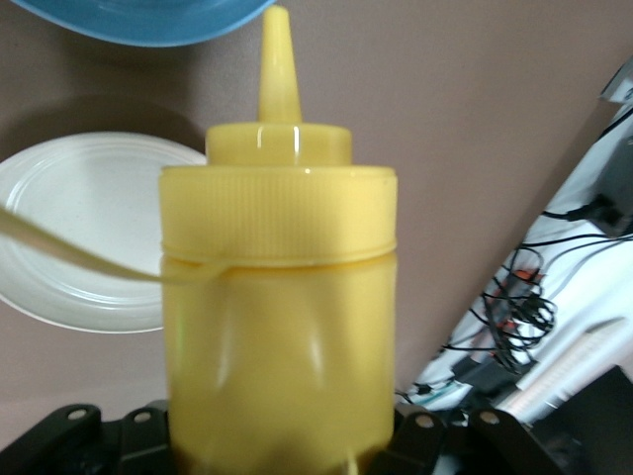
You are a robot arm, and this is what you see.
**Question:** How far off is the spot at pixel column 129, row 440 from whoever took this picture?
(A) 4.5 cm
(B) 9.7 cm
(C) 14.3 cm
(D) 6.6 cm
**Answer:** (B)

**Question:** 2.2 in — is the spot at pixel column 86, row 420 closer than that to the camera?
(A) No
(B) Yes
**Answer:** (A)

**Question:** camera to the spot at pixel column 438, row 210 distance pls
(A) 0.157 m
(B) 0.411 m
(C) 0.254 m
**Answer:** (B)

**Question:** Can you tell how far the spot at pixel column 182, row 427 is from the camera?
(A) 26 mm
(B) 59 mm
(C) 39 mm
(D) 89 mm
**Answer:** (D)

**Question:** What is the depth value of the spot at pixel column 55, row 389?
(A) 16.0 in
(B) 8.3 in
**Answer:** (A)

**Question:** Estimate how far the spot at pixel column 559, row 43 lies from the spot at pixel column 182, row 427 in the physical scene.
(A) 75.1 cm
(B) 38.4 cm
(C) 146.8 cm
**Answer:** (B)

